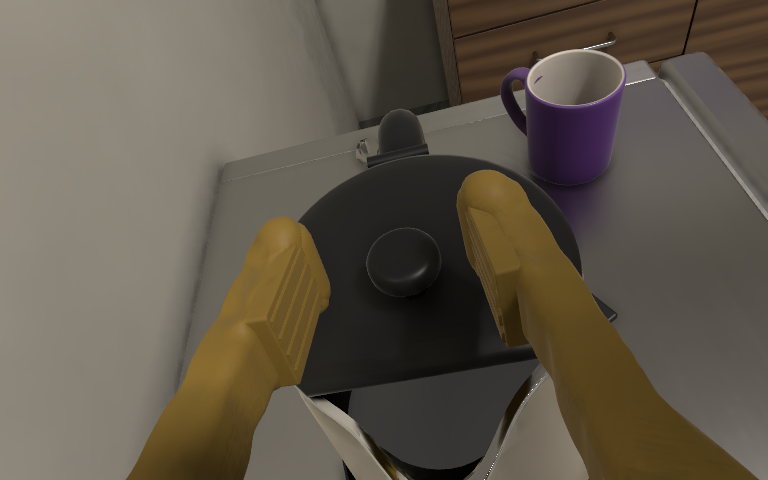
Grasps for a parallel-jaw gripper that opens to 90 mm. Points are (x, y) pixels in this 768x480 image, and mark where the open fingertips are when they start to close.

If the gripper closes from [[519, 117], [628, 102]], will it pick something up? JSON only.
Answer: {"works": true}

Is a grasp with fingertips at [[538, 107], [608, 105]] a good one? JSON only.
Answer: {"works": false, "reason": "too_narrow"}

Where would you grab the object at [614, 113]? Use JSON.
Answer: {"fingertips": [[519, 107], [629, 104]]}

